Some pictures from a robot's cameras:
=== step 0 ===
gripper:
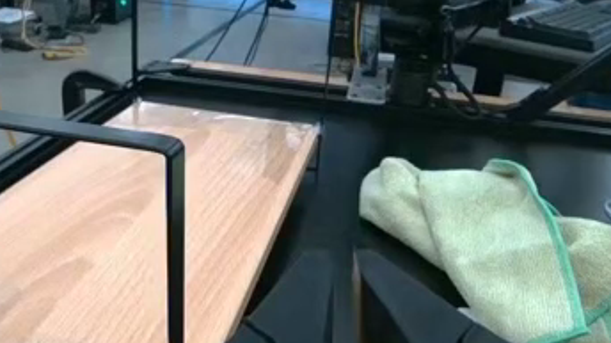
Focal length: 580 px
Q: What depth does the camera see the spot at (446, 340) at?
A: 70 millimeters
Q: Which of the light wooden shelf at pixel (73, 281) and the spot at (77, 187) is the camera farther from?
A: the spot at (77, 187)
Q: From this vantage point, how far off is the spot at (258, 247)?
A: 375 millimeters
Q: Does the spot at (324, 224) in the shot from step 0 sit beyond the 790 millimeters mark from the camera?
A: nope
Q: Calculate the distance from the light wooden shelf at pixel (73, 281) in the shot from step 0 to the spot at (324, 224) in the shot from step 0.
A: 230 millimeters
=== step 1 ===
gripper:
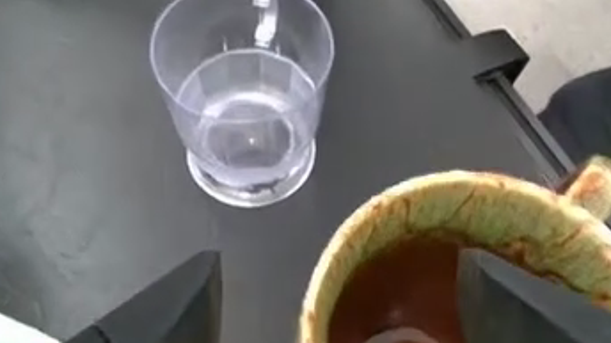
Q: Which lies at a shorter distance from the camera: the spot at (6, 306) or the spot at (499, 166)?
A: the spot at (6, 306)
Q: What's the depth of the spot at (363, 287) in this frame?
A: 215 millimeters
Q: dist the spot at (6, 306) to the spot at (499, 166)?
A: 259 millimeters
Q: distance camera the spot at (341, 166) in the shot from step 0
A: 607 millimeters
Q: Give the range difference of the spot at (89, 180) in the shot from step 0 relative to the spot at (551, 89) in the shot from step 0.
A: -332 millimeters
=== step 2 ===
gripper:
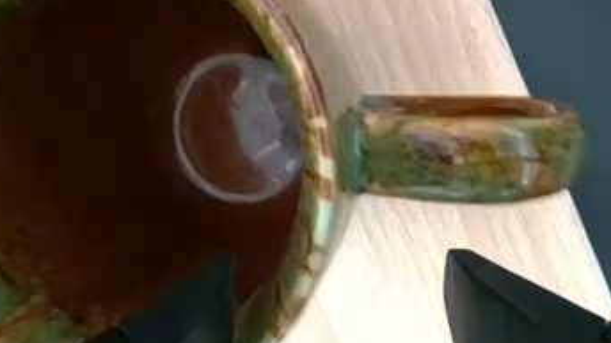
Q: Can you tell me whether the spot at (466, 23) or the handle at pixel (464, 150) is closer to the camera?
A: the handle at pixel (464, 150)
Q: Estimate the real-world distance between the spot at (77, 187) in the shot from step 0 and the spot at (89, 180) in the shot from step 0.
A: 13 millimeters
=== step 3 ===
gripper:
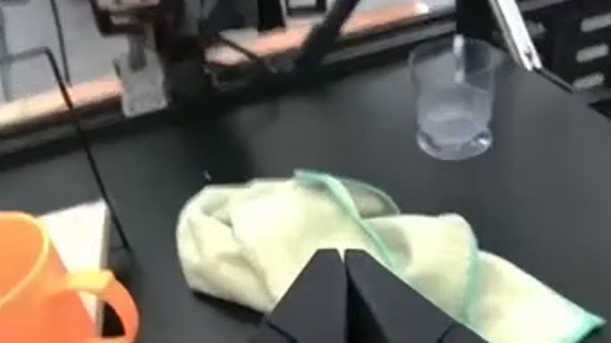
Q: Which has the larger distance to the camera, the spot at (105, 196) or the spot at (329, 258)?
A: the spot at (105, 196)
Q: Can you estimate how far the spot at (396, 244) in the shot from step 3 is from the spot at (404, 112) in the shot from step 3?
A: 266 millimeters
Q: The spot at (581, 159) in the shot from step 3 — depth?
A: 503 millimeters
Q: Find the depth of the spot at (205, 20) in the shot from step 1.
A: 253 millimeters
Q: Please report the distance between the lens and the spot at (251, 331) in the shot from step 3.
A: 401 millimeters
